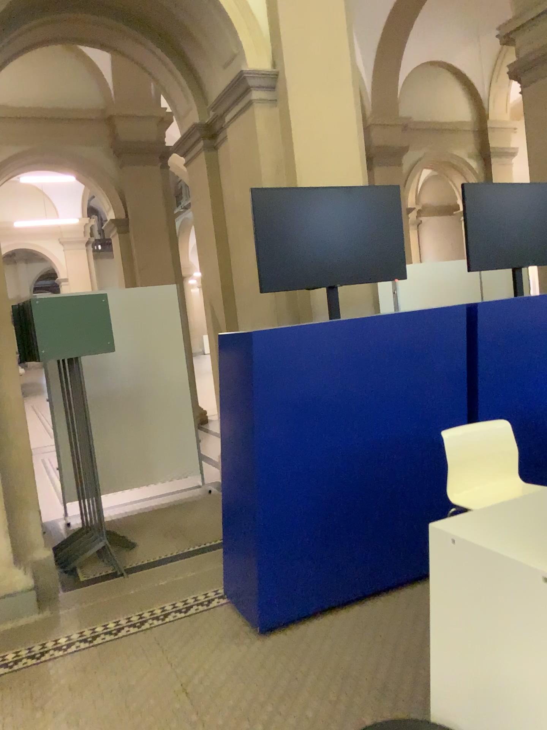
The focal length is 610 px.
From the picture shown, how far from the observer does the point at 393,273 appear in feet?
11.4

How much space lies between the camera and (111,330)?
14.1 feet

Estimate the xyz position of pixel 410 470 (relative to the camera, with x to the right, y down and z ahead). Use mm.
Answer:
(728, 577, 3252)

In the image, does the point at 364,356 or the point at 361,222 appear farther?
the point at 361,222

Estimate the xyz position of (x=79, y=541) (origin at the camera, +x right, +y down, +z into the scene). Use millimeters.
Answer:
(-1345, 1234, 4184)

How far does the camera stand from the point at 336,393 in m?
3.05

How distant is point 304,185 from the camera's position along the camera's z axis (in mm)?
4305

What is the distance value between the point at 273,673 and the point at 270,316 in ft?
8.10

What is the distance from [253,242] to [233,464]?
1167mm

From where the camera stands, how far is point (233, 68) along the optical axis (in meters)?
4.26

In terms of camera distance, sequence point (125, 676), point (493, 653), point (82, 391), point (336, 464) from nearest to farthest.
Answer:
point (493, 653) < point (125, 676) < point (336, 464) < point (82, 391)

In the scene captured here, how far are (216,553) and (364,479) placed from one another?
1.42m

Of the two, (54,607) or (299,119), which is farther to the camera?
(299,119)

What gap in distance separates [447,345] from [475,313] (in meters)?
0.28

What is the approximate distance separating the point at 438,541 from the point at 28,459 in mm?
2827

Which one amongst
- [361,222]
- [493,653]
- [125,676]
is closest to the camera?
[493,653]

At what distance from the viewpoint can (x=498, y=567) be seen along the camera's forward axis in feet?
4.82

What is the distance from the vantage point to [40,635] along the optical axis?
3178mm

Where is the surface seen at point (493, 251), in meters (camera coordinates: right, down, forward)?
(1.38, -0.71, 3.83)

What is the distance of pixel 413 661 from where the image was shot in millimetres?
2574

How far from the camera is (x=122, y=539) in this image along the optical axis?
14.3 feet

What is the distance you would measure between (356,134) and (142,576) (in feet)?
11.1

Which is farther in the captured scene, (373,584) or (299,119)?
(299,119)
